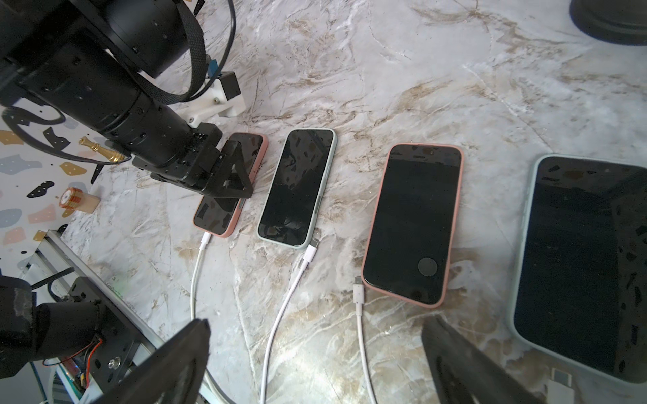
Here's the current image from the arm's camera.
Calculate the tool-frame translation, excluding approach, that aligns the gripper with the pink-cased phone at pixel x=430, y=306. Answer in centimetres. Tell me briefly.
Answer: Go 9.4 cm right and 7.4 cm down.
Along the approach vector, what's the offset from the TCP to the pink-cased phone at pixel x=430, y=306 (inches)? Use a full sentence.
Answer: In the pointing direction, the distance still to close between the jaws and the pink-cased phone at pixel x=430, y=306 is 2.9 in.
